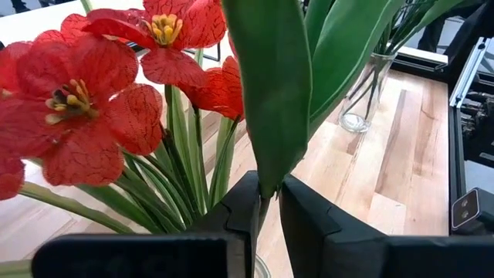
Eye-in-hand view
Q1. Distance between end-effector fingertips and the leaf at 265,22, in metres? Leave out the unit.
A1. 0.067

